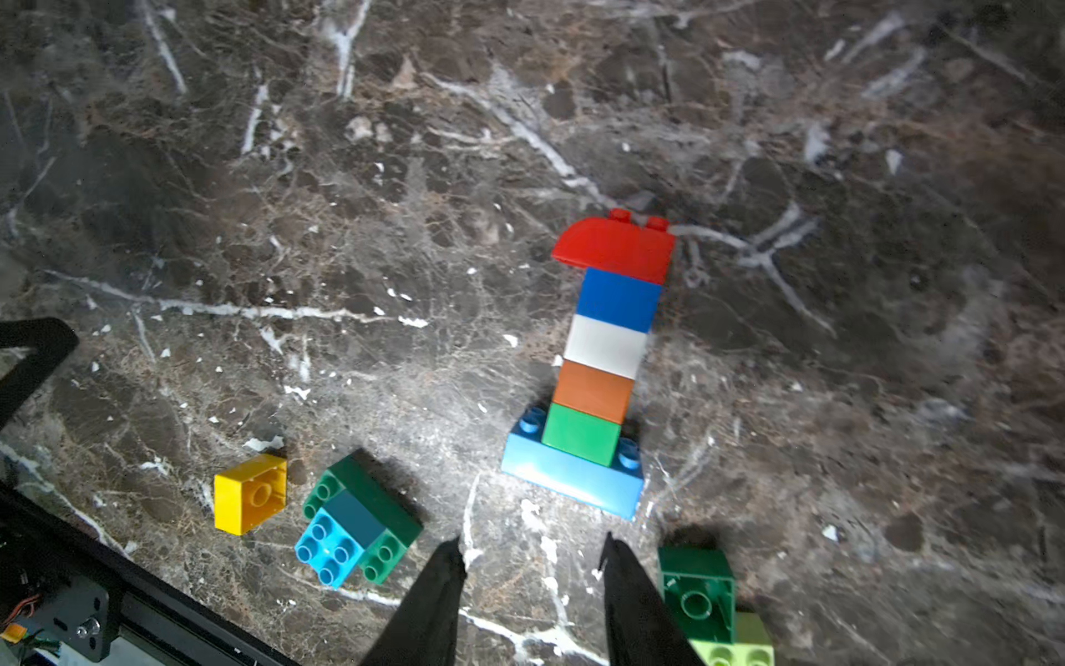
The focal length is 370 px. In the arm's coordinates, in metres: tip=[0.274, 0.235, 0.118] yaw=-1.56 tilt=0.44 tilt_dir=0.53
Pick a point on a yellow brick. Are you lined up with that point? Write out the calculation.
Yellow brick: at (249, 487)
Where the gripper would land: (567, 448)
Offset right in the image ≈ -0.188 m
Offset up in the image ≈ -0.041 m
Image right, in the arm's axes = (cos(yaw), sin(yaw)) = (cos(-1.56), sin(-1.56)) = (0.011, -1.000)
Image up, in the arm's axes = (-sin(yaw), cos(yaw)) = (1.000, 0.011)
Move = offset right * image right + offset up * image up = -0.188 * (0.011, -1.000) + (-0.041) * (1.000, 0.011) = (-0.043, 0.188) m
Goal = tip + move = (0.274, 0.235) + (-0.043, 0.188) = (0.231, 0.423) m
Length of the move = sqrt((-0.043)^2 + 0.188^2) = 0.193 m
Lined up (within 0.02 m)? 0.193 >= 0.02, so no
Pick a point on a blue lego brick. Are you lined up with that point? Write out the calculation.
Blue lego brick: at (619, 299)
Where the gripper would land: (567, 448)
Offset right in the image ≈ 0.021 m
Offset up in the image ≈ 0.063 m
Image right, in the arm's axes = (cos(yaw), sin(yaw)) = (cos(-1.56), sin(-1.56)) = (0.011, -1.000)
Image up, in the arm's axes = (-sin(yaw), cos(yaw)) = (1.000, 0.011)
Move = offset right * image right + offset up * image up = 0.021 * (0.011, -1.000) + 0.063 * (1.000, 0.011) = (0.063, -0.020) m
Goal = tip + move = (0.274, 0.235) + (0.063, -0.020) = (0.337, 0.215) m
Length of the move = sqrt(0.063^2 + (-0.020)^2) = 0.066 m
Lined up (within 0.02 m)? 0.066 >= 0.02, so no
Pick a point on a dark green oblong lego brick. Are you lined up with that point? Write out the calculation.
Dark green oblong lego brick: at (345, 475)
Where the gripper would land: (567, 448)
Offset right in the image ≈ -0.133 m
Offset up in the image ≈ -0.034 m
Image right, in the arm's axes = (cos(yaw), sin(yaw)) = (cos(-1.56), sin(-1.56)) = (0.011, -1.000)
Image up, in the arm's axes = (-sin(yaw), cos(yaw)) = (1.000, 0.011)
Move = offset right * image right + offset up * image up = -0.133 * (0.011, -1.000) + (-0.034) * (1.000, 0.011) = (-0.035, 0.133) m
Goal = tip + move = (0.274, 0.235) + (-0.035, 0.133) = (0.239, 0.368) m
Length of the move = sqrt((-0.035)^2 + 0.133^2) = 0.138 m
Lined up (within 0.02 m)? 0.138 >= 0.02, so no
